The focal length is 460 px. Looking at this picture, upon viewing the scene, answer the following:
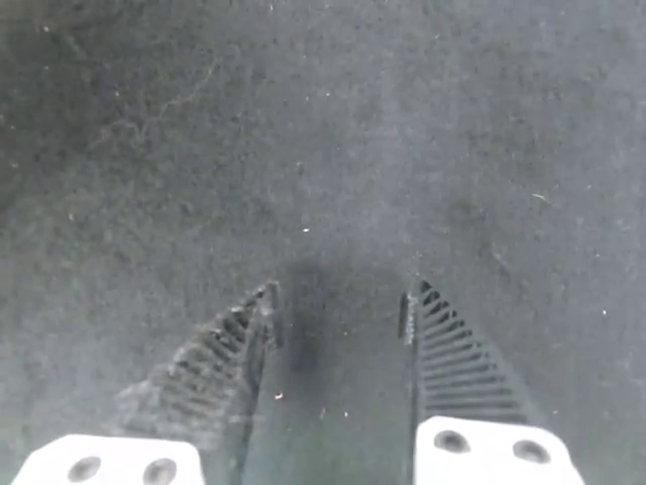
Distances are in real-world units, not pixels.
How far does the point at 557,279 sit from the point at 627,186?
0.046 metres

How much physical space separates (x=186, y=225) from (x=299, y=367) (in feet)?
0.189

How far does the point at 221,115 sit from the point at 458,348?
0.320 ft

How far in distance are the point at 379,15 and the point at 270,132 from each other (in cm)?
5.4

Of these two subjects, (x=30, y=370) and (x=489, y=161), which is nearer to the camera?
(x=30, y=370)

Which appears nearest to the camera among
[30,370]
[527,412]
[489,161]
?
[527,412]

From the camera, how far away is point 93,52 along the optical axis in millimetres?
136

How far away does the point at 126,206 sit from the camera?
13.9 centimetres

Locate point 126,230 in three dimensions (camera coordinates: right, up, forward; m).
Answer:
(-0.058, 0.001, 0.139)

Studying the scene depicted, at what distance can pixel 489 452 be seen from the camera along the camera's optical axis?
0.075 m

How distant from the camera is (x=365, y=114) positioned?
6.03 inches

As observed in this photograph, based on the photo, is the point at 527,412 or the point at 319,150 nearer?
the point at 527,412

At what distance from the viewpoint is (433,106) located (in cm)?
15.7

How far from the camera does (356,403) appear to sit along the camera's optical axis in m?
0.151

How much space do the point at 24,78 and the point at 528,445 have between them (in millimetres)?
154

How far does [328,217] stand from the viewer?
151 millimetres

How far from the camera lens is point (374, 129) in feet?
0.505

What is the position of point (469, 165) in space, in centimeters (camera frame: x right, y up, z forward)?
(5.3, 2.4, 16.0)

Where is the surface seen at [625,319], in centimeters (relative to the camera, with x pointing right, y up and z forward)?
(11.5, -3.2, 17.1)

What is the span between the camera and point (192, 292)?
5.62 inches

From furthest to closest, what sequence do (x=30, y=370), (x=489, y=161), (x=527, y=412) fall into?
(x=489, y=161)
(x=30, y=370)
(x=527, y=412)

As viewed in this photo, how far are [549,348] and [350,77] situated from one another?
118mm
